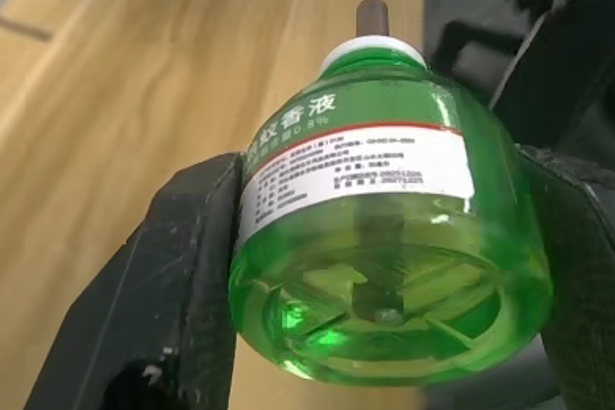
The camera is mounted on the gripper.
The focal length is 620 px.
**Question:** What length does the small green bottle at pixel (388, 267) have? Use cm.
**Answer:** 5.3cm

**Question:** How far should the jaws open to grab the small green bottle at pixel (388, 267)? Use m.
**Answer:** 0.037m

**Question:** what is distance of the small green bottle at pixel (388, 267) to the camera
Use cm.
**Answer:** 7.1cm

